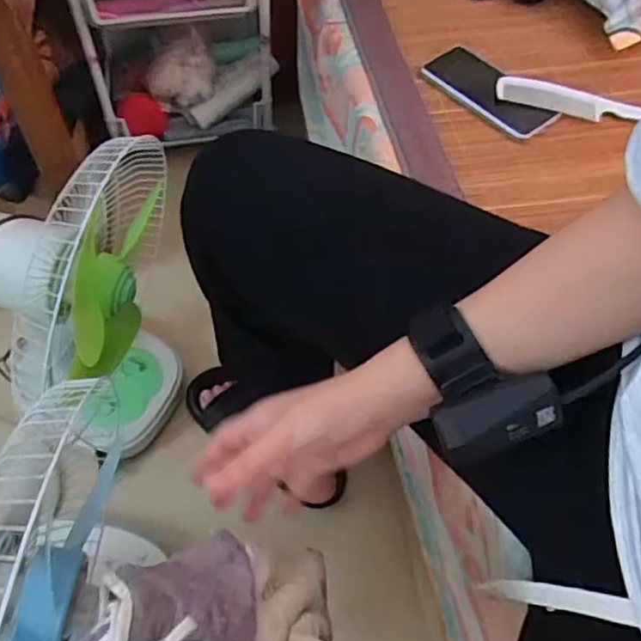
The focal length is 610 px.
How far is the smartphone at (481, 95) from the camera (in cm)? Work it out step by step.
Edges: (435, 57), (539, 134)
Actual span across the view ≈ 15.7 cm
Span in the image = √((539 - 435)² + (134 - 57)²) = 129 px
Depth = focal length · actual span / span in the image = 610 · 15.7 / 129 = 74.2 cm
